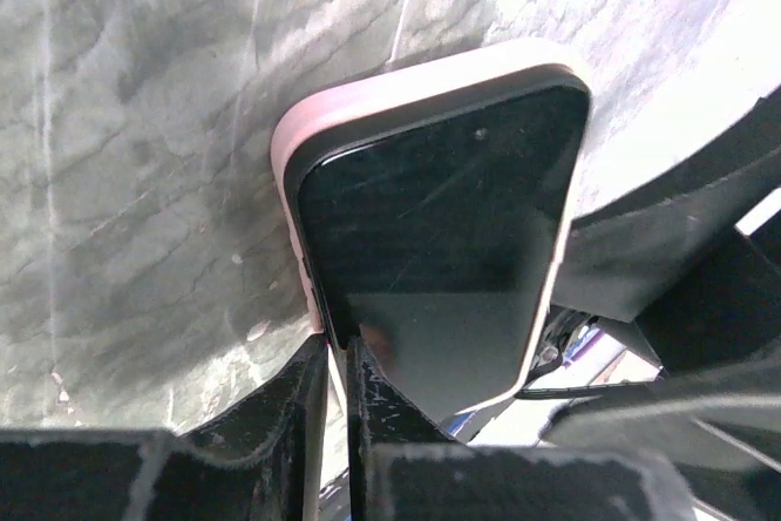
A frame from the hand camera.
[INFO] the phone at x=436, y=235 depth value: 0.130 m
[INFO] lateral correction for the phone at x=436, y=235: 0.026 m to the right
